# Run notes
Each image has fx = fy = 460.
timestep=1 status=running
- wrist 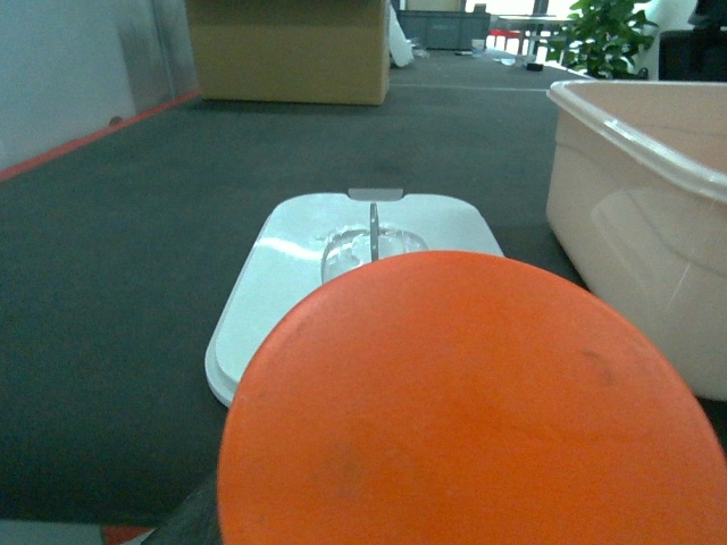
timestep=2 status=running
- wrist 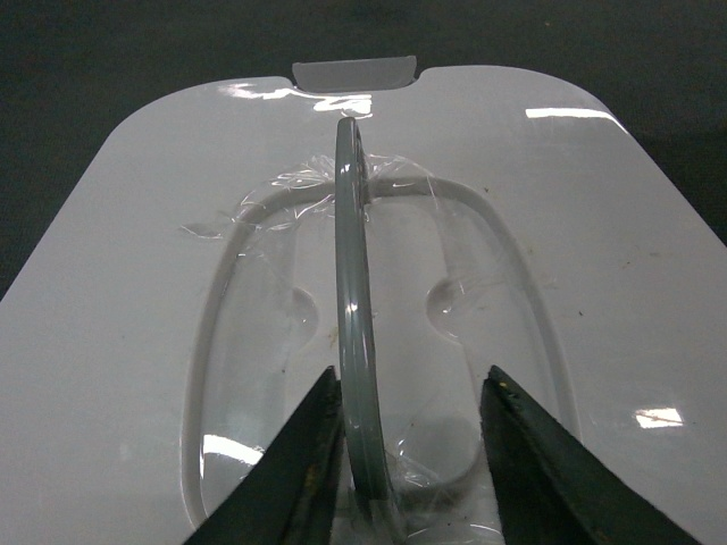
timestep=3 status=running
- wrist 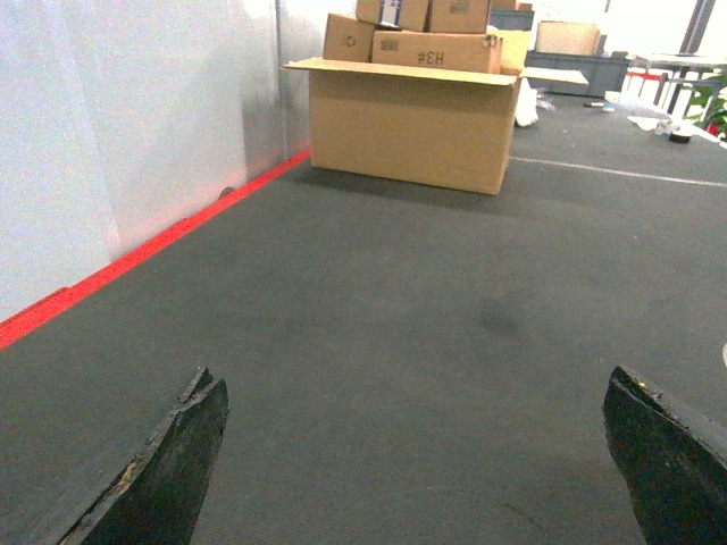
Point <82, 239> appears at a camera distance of 65.4 cm.
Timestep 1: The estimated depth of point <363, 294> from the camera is 8.4 cm.
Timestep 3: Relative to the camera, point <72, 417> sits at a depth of 43.4 cm.
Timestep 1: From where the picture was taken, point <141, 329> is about 34.8 cm away.
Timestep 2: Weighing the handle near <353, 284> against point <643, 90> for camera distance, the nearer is the handle near <353, 284>.
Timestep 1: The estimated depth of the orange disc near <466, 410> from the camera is 6.7 cm.
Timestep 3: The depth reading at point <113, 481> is 6.7 cm.
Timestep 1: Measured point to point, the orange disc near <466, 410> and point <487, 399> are 0.4 cm apart.
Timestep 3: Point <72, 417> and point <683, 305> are 78.0 cm apart.
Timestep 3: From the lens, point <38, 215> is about 58.3 cm away.
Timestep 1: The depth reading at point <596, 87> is 44.1 cm.
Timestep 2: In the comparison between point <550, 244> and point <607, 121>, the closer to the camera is point <550, 244>.
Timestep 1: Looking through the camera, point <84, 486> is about 24.9 cm away.
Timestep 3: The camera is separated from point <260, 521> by 35.1 cm.
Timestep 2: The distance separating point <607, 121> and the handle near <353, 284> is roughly 17.9 cm.
